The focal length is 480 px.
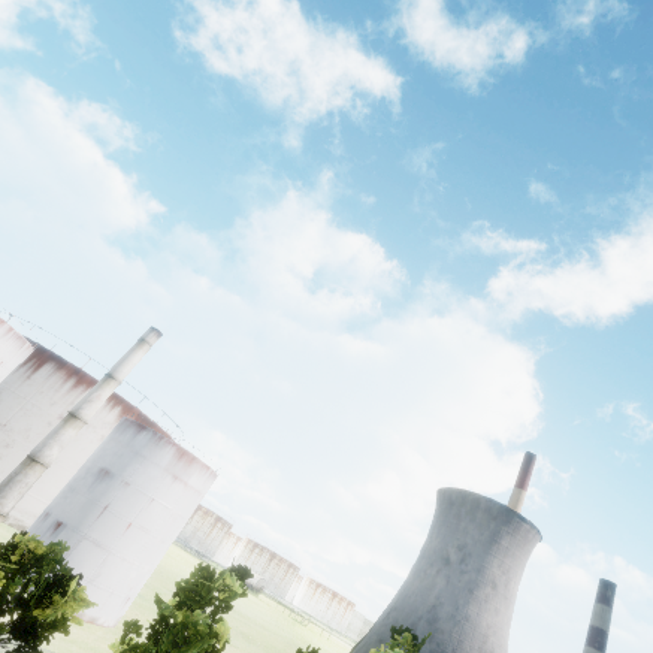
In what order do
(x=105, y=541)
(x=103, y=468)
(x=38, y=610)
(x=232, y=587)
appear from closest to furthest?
1. (x=38, y=610)
2. (x=232, y=587)
3. (x=105, y=541)
4. (x=103, y=468)

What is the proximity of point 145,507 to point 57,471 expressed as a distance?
120ft

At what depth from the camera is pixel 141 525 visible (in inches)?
2051

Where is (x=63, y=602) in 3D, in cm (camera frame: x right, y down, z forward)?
(-1127, 1221, 2282)

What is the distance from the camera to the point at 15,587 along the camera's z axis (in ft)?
81.5

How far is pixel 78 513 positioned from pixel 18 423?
36154mm

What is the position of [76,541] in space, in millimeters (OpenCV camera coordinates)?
(-23426, 20855, 49862)

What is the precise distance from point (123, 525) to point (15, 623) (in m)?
29.8

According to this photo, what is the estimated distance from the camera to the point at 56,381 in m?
83.2

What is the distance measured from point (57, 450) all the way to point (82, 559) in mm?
10953

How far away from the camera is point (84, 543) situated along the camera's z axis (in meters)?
49.9

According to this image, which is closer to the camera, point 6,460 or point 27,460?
point 27,460

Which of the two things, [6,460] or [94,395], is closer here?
[94,395]

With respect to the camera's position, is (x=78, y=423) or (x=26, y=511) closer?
(x=78, y=423)

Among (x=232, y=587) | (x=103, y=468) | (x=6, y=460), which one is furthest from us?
(x=6, y=460)

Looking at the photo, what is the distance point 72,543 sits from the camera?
49.8 m

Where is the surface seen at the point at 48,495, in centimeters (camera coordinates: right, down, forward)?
(-4172, 2613, 8016)

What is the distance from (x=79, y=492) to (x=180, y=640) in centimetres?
3511

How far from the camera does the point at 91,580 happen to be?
49198mm

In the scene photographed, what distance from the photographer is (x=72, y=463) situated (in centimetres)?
8229

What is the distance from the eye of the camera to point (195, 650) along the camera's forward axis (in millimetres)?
23016

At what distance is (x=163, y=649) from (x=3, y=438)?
69159 millimetres

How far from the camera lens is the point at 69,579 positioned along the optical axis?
24305 mm
